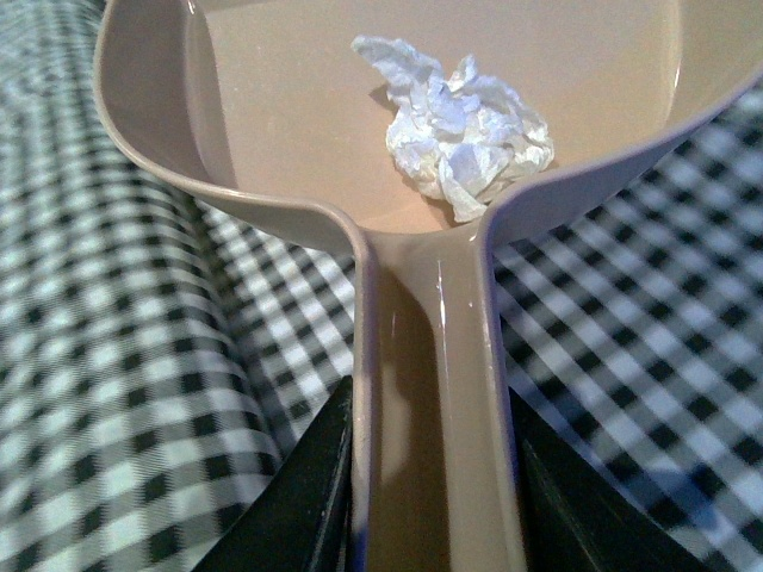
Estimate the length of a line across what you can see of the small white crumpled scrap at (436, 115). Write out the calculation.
True size ≈ 4.3 cm
Opposite edges: (393, 159), (478, 74)
Size in pixels = √((478 − 393)² + (159 − 74)²) = 120 px
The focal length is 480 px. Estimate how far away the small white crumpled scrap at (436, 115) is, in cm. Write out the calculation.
Depth = focal length × true size / size in pixels = 480 × 4.3 / 120 = 17.2 cm
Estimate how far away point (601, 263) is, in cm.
22.0
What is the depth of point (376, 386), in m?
0.087
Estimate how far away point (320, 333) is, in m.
0.242
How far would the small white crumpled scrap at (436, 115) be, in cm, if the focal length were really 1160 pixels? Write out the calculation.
Depth = focal length × true size / size in pixels = 1160 × 4.3 / 120 = 41.6 cm
